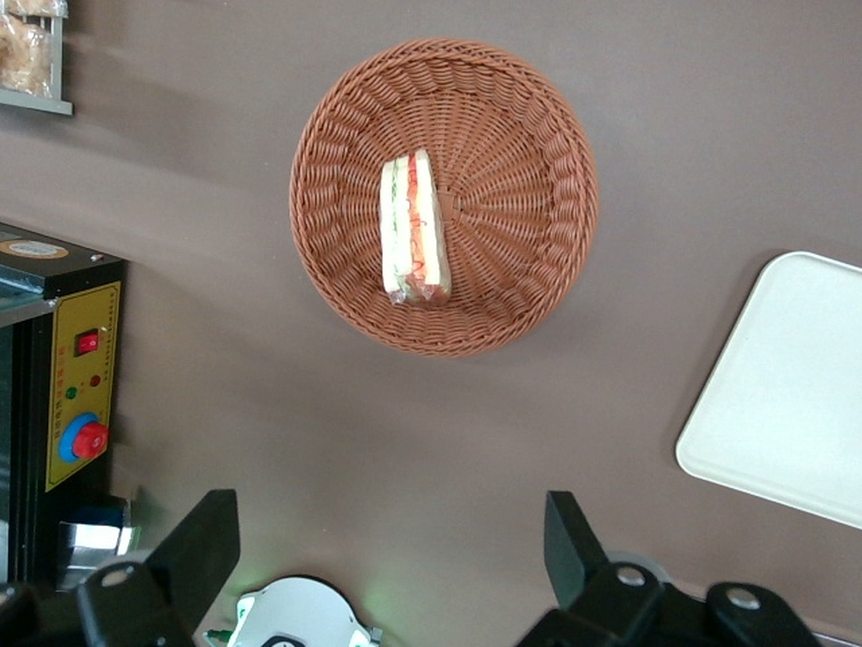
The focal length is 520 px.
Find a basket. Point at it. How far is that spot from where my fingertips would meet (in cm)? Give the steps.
Where the fingertips would meet: pixel (395, 498), depth ~ 16.3 cm
Basket: pixel (501, 135), depth ~ 51.3 cm
Forward = object depth - fingertip depth = 51.3 - 16.3 = 35.0 cm
Right of the fingertips ~ 7.8 cm
Down from the fingertips ~ -24.4 cm
Distance = sqrt(forward**2 + right**2 + down**2) = sqrt(35.0**2 + 7.8**2 + (-24.4)**2) = 43.4 cm
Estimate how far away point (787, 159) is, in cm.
49.7
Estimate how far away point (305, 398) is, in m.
0.634
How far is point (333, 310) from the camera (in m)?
0.598
